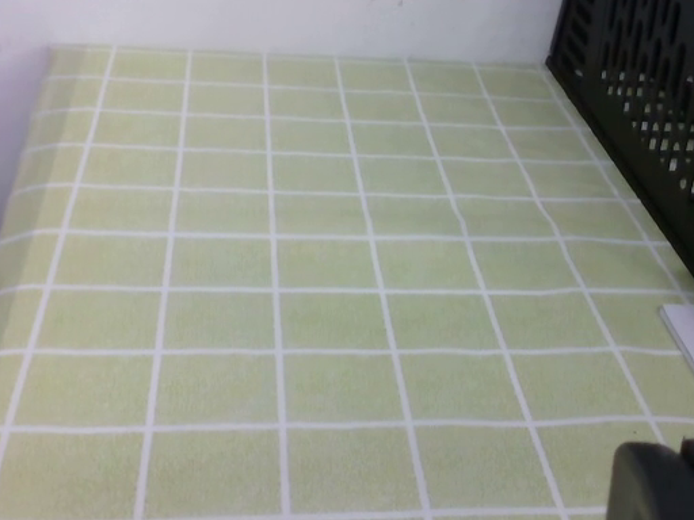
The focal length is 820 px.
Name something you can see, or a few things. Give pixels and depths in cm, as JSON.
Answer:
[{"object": "holder", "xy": [685, 110], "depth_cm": 43.2}]

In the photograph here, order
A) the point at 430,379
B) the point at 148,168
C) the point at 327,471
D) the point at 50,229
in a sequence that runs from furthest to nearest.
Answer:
the point at 148,168 > the point at 50,229 > the point at 430,379 > the point at 327,471

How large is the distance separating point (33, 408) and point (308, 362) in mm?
105

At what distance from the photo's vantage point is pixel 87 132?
1.546 ft

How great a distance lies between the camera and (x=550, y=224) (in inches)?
17.23

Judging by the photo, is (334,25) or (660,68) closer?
(660,68)

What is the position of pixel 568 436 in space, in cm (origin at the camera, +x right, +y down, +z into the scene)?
(8.6, 6.9, 31.7)

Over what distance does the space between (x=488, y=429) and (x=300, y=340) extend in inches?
3.42

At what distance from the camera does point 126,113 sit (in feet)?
1.62

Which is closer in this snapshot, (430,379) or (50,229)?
(430,379)

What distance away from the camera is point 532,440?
314 millimetres

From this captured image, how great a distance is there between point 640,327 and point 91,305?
0.24 metres

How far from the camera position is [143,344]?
33.8cm

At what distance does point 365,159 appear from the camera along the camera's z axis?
1.562 ft

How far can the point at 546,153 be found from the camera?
19.78 inches

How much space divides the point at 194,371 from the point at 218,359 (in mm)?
12

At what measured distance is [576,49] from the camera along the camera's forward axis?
561 mm

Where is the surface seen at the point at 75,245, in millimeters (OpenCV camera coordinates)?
(-126, -6, 387)
